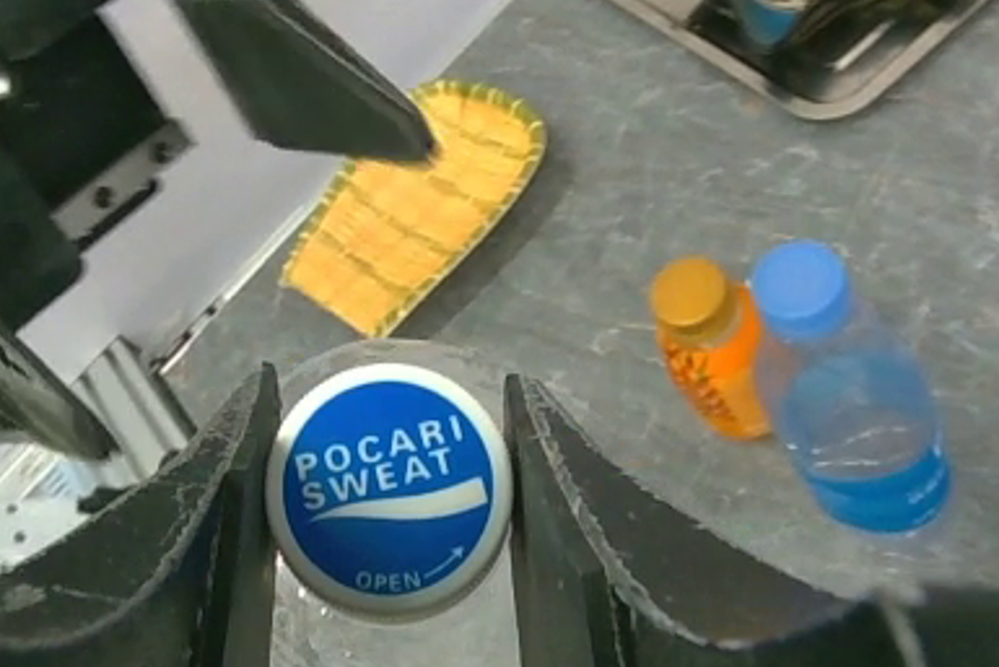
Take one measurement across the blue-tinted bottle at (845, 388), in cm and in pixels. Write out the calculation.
True size ≈ 6.0 cm
Endpoints: (772, 425), (911, 355)
Size in pixels = √((911 − 772)² + (425 − 355)²) = 156 px
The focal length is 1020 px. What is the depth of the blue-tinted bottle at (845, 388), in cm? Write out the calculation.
Depth = focal length × true size / size in pixels = 1020 × 6.0 / 156 = 39.2 cm
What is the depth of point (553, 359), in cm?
65.5
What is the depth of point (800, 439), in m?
0.416
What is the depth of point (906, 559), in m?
0.491
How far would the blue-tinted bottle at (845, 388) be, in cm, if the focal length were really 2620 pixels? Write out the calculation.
Depth = focal length × true size / size in pixels = 2620 × 6.0 / 156 = 100.8 cm
